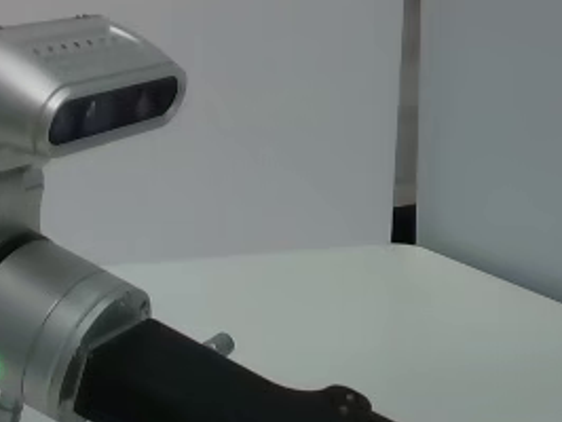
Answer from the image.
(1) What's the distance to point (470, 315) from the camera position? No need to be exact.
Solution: Approximately 822 mm
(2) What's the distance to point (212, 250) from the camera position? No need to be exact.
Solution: Approximately 956 mm
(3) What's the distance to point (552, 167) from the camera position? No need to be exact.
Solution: Approximately 865 mm
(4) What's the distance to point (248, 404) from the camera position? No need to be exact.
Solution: Approximately 418 mm
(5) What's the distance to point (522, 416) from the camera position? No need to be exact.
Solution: Approximately 633 mm
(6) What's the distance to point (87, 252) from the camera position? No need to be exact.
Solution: Approximately 917 mm
